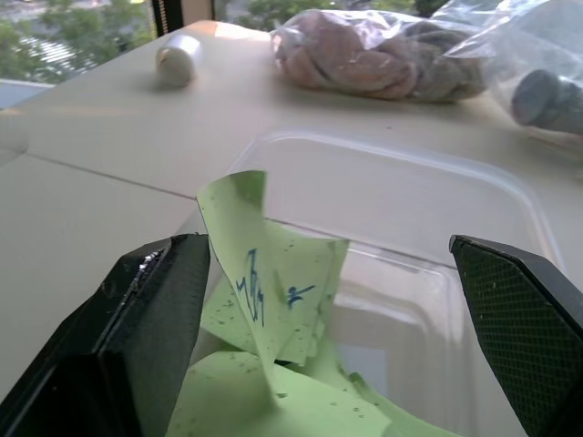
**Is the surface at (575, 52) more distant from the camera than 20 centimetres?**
Yes.

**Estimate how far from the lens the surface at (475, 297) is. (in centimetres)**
8.7

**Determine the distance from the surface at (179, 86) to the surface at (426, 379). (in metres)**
0.370

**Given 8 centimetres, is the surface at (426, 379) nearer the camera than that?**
No.

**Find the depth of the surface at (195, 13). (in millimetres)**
726

